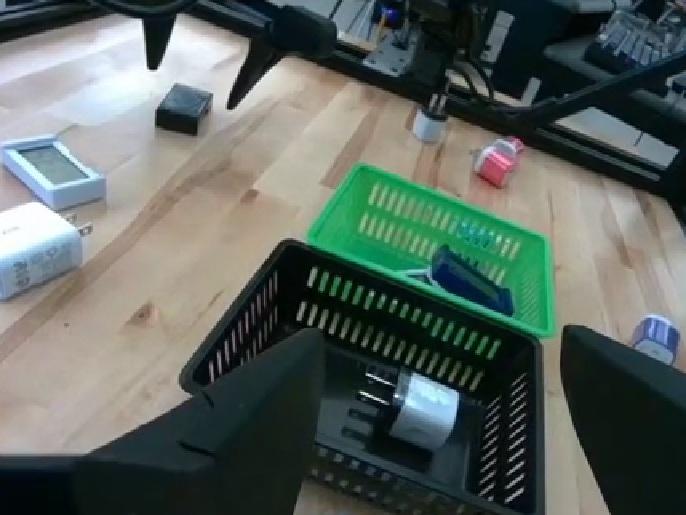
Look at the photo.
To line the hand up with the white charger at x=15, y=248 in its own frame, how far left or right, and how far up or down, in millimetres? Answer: The sideways and vertical offset from the gripper's axis to the white charger at x=15, y=248 is 201 mm to the left and 28 mm down.
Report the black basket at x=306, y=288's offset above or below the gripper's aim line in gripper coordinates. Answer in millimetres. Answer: The gripper's vertical error to the black basket at x=306, y=288, expressed in its own frame, is 61 mm down.
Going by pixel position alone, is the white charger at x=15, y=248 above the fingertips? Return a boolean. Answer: True.
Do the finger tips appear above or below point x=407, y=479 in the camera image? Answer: The finger tips appear above point x=407, y=479 in the camera image.
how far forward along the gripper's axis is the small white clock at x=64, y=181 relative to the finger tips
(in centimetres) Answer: Depth-wise, along the approach, the small white clock at x=64, y=181 lies in front of the fingers by 23 cm.
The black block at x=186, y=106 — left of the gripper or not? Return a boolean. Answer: True
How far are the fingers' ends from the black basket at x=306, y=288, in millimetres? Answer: The straight-line distance between the gripper tips and the black basket at x=306, y=288 is 191 mm.
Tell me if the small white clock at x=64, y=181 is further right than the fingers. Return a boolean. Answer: False
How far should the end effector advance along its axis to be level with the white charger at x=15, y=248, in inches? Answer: The remaining forward travel before the fingers are even with the white charger at x=15, y=248 is 6 in.
